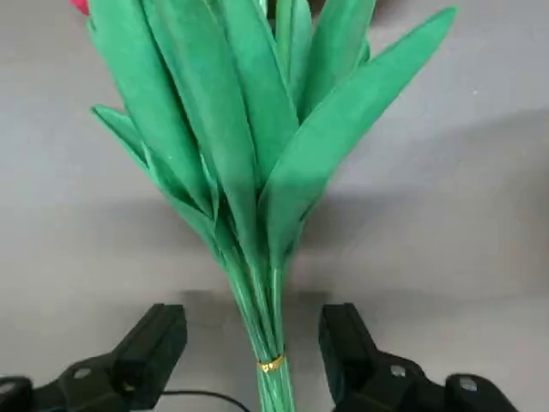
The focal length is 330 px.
In terms of distance from the camera, does the surface at (101, 166) exceed the tulip at (273, 206)?
yes
In terms of distance from the camera, does the surface at (238, 211) exceed the surface at (484, 24)?
no
In terms of distance from the camera, does the surface at (280, 338) exceed the surface at (211, 315)?
no
Could you estimate how far the surface at (79, 158) is from the camera, in millimetres? No need to be exact.
182mm
What's the camera's distance to the surface at (260, 396), in millimetres? No need to be exact.
178mm
Please compute the straight-line distance between the surface at (238, 211) and the tulip at (273, 206). I need it in millimetres. No need to be exact.
14mm
